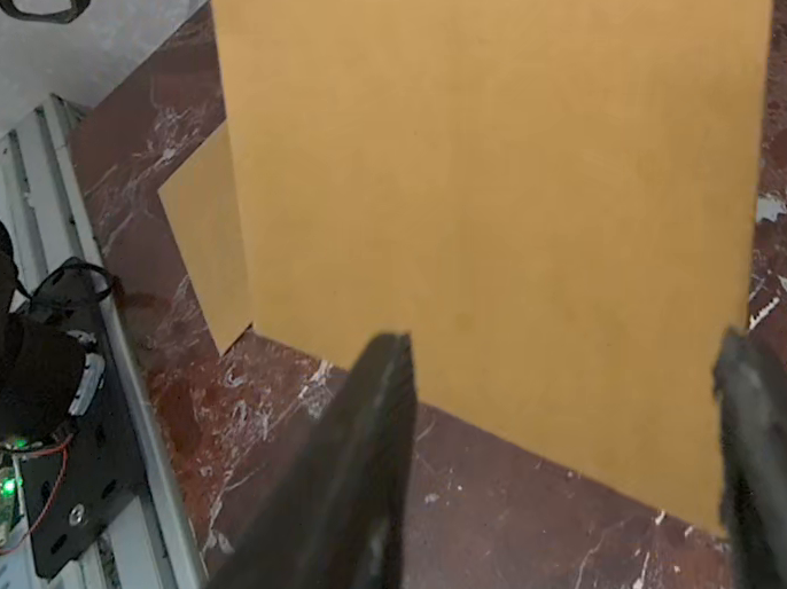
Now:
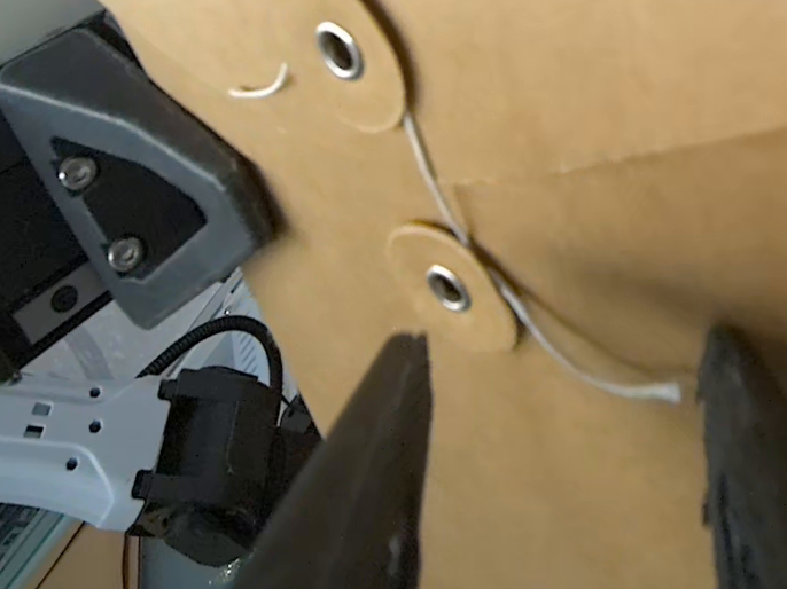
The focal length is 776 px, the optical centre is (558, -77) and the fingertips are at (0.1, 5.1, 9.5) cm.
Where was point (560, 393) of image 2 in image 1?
out of view
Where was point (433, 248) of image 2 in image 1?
out of view
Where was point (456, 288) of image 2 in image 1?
out of view
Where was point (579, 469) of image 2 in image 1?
[477, 1]
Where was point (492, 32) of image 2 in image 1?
out of view
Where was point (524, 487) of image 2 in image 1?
[429, 33]
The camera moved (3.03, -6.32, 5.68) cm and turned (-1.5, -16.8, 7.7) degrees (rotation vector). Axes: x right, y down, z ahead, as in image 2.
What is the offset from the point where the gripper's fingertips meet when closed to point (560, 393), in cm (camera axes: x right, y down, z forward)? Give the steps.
In image 1: out of view, so can't triangulate
Depth ~ 11.1 cm
Right of the camera ~ 0.0 cm
Down from the camera ~ 6.3 cm
Offset = (right, down, depth) - fingertips = (0.0, 6.3, 11.1) - (0.1, 5.1, 9.5) = (-0.1, 1.2, 1.6) cm
Is that point where the fingertips would close? maybe
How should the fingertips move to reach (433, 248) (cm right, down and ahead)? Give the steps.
In image 1: out of view, so can't triangulate
Depth ~ 11.1 cm
Right of the camera ~ -1.8 cm
Down from the camera ~ 4.3 cm
Offset = (right, down, depth) - fingertips = (-1.8, 4.3, 11.1) - (0.1, 5.1, 9.5) = (-1.9, -0.8, 1.6) cm
Is that point where the fingertips would close? no
